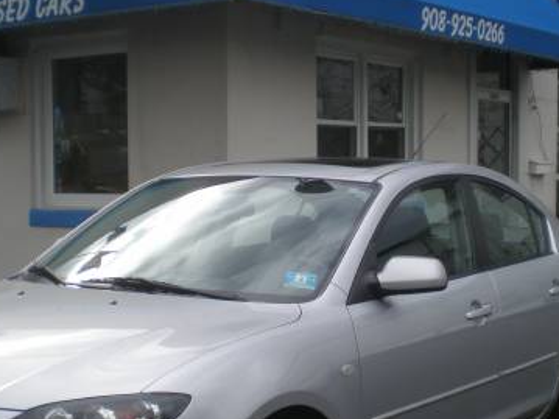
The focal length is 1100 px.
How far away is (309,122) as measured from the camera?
983 cm

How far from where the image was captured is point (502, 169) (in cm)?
1334

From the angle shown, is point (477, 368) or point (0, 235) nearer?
point (477, 368)

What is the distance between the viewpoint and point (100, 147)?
9952 millimetres

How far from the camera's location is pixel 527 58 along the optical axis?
13066mm

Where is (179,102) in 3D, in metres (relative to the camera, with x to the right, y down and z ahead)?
(-0.83, -0.89, 9.18)

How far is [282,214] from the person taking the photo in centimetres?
474

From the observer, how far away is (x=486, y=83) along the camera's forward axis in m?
12.9

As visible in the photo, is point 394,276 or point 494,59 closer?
point 394,276

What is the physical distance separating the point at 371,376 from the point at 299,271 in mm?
510

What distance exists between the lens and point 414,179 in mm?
5011

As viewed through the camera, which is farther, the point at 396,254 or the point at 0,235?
the point at 0,235

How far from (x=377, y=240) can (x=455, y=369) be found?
0.70m

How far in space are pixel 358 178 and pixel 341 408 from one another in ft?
4.04

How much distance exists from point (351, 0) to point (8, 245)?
403 centimetres

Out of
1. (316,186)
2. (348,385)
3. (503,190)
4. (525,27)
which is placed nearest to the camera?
(348,385)

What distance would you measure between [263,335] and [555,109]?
1125 centimetres

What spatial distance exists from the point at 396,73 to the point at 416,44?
14.3 inches

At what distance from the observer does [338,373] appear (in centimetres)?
405

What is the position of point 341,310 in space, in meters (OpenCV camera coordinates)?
(0.24, 0.39, 4.22)

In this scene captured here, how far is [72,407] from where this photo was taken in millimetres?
3370

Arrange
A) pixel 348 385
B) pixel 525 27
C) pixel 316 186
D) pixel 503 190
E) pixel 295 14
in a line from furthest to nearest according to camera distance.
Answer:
1. pixel 525 27
2. pixel 295 14
3. pixel 503 190
4. pixel 316 186
5. pixel 348 385

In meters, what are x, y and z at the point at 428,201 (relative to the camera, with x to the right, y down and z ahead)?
(0.69, -0.04, 5.07)
